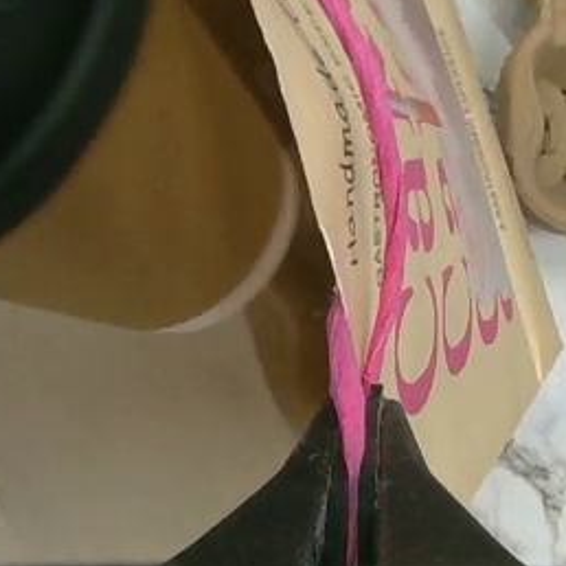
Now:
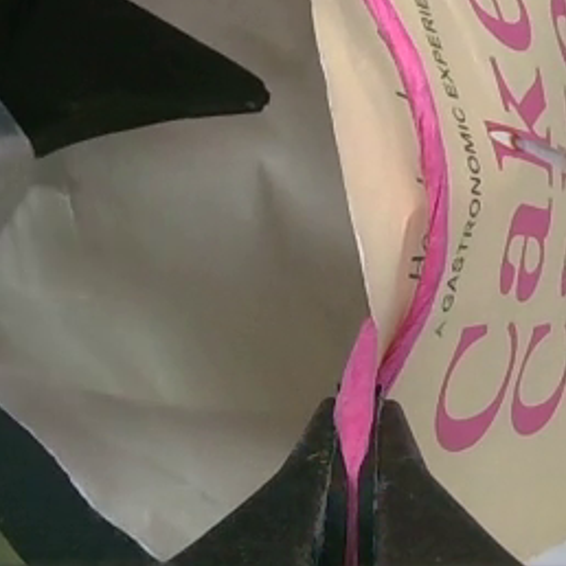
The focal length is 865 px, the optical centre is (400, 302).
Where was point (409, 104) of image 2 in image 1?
moved
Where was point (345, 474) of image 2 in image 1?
on the gripper
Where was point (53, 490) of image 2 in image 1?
out of view
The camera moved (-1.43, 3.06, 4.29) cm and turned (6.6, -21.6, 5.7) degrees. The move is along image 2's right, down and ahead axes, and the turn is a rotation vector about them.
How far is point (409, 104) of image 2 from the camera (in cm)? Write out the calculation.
Match in image 1: it moved, so can't triangulate
Depth ~ 14.7 cm
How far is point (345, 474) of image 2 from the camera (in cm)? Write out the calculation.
Match in image 1: it moves with the camera, so can't triangulate
Depth ~ 10.7 cm
